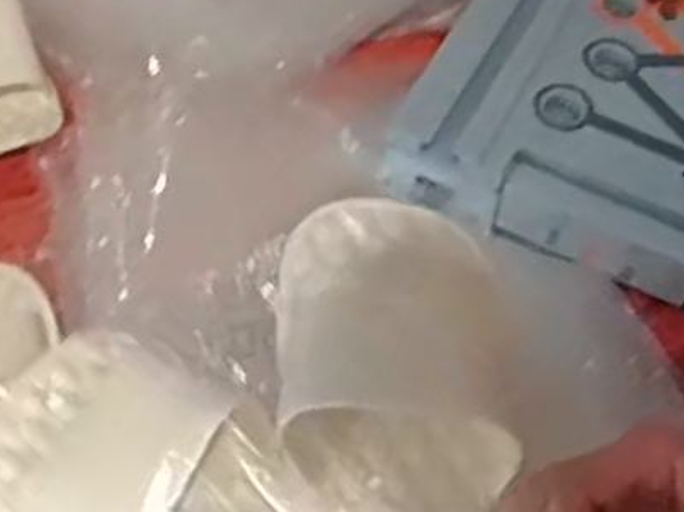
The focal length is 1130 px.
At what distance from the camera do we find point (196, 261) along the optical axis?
69.7cm

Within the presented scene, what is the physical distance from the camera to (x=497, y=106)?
2.457ft

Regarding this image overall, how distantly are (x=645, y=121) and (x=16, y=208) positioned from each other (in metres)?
0.424

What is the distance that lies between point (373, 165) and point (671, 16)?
246 mm

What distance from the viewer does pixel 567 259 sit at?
74.7 centimetres

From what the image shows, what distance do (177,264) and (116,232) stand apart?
42 mm

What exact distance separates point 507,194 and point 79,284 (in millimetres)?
278

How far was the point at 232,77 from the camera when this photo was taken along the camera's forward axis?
74.5 cm

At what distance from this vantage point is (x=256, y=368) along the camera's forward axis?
525 mm

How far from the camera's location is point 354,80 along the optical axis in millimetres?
808

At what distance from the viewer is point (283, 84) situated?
0.774m

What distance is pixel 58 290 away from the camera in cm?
70.8

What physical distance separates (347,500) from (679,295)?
34.9 cm

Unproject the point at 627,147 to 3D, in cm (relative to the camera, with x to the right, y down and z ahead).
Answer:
(18.7, -7.2, 73.9)

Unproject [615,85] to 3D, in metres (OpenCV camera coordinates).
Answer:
(0.187, -0.117, 0.767)

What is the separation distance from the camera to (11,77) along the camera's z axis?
0.802 meters

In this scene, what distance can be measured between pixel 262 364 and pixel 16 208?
0.996ft

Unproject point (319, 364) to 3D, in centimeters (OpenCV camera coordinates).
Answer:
(-0.9, 4.3, 46.2)
